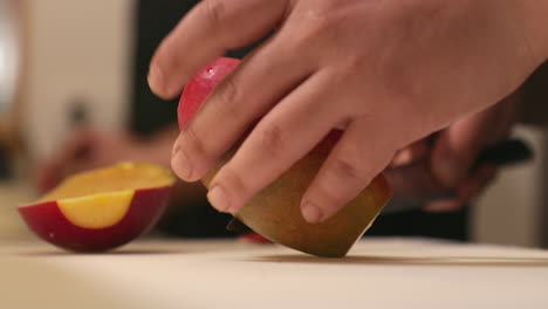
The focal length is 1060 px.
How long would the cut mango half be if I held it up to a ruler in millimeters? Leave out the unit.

91

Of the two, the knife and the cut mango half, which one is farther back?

knife

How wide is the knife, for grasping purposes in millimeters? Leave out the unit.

36

